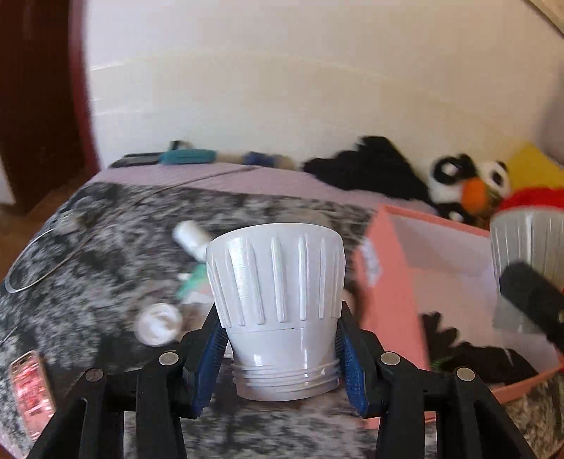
depth of the spot at pixel (330,371)
A rough figure will do. Write numbers in words. Eight centimetres.
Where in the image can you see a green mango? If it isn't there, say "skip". skip
Say the depth of the spot at pixel (233,319). A rough figure will do. Write numbers in words. Nine centimetres.
